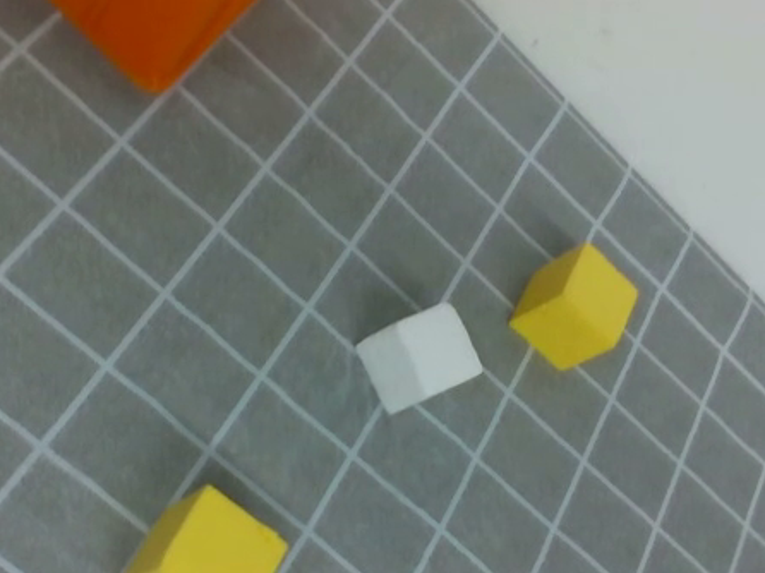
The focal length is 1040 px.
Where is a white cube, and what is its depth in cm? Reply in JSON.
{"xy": [419, 355], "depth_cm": 40.6}
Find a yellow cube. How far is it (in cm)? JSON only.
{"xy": [206, 561], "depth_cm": 32.8}
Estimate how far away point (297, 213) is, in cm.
43.3
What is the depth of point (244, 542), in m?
0.337
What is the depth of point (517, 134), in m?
0.516
